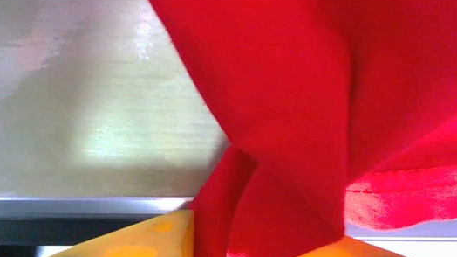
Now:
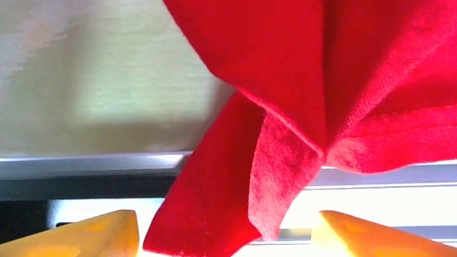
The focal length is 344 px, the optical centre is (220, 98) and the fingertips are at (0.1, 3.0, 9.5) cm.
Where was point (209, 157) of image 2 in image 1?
[208, 205]
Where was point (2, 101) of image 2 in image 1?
out of view
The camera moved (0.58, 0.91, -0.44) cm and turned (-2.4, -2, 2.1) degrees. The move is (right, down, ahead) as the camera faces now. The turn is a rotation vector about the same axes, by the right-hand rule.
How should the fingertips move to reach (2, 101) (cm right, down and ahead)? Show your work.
In image 1: out of view, so can't triangulate
Estimated depth ~ 10.6 cm
Right of the camera = (x - centre x) * depth / focal length = (2 - 220) * 10.6 / 344 = -6.7 cm
Down from the camera = (y - centre y) * depth / focal length = (101 - 98) * 10.6 / 344 = 0.1 cm
Offset = (right, down, depth) - fingertips = (-6.7, 0.1, 10.6) - (0.1, 3.0, 9.5) = (-6.8, -2.9, 1.1) cm
Is that point where the fingertips would close? no
